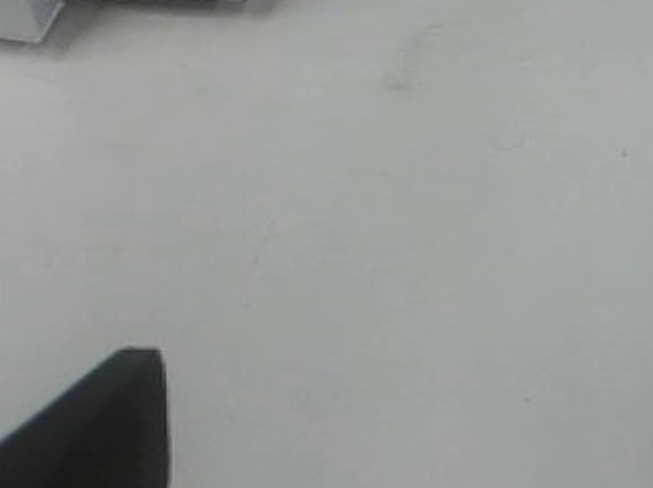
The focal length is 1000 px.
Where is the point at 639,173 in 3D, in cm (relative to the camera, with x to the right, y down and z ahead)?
(14.6, -3.3, 45.4)

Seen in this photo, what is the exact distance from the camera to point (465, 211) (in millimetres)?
449

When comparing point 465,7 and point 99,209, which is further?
point 465,7

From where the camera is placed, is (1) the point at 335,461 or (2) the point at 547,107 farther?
(2) the point at 547,107

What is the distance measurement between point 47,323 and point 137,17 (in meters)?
0.193

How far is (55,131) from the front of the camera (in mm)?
497

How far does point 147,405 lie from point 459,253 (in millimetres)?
332

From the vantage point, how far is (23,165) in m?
0.485

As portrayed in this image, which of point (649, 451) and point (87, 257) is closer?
point (649, 451)

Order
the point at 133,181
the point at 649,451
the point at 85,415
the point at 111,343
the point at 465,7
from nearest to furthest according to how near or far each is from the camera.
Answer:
the point at 85,415 → the point at 649,451 → the point at 111,343 → the point at 133,181 → the point at 465,7

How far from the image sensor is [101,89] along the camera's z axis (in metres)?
0.514

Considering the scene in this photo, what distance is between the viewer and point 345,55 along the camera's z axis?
1.697ft

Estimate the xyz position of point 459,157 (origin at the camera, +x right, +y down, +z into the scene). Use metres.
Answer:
(0.063, -0.041, 0.469)

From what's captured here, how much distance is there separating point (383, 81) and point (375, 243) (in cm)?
10.3

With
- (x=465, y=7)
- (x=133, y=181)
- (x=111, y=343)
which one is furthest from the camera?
(x=465, y=7)

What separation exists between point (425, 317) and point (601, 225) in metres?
0.093

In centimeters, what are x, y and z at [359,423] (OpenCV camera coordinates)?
(1.3, 6.8, 39.0)

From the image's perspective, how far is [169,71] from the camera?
519mm

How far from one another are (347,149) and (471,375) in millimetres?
134

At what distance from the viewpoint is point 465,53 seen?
513 millimetres

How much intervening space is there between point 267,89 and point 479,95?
0.352 ft

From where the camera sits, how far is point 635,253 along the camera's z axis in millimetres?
427

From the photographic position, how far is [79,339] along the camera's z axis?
42.4 centimetres
